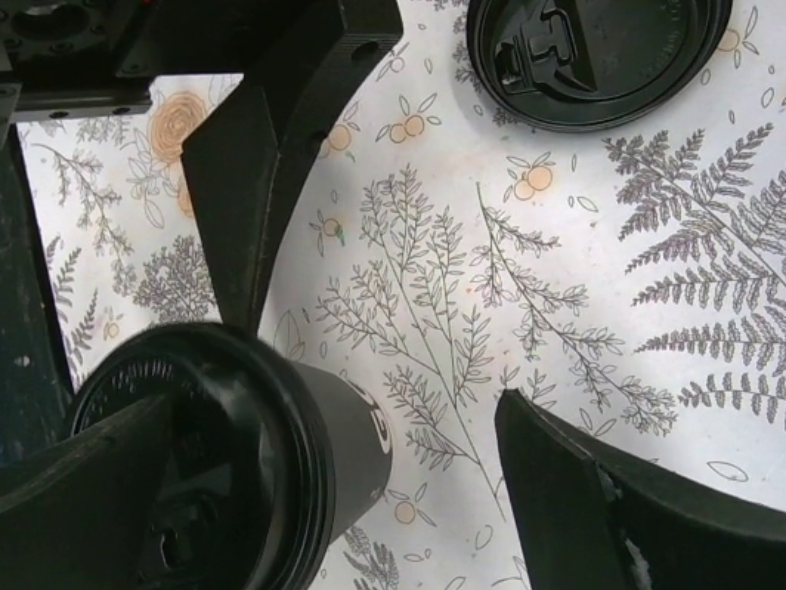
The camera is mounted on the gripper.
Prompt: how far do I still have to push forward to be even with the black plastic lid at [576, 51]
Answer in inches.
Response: Roughly 5.9 in.

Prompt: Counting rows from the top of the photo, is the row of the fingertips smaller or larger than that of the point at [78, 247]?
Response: Larger.

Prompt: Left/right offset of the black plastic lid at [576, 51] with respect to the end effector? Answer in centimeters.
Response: Right 9.5 cm.

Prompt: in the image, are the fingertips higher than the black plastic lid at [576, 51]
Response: No.

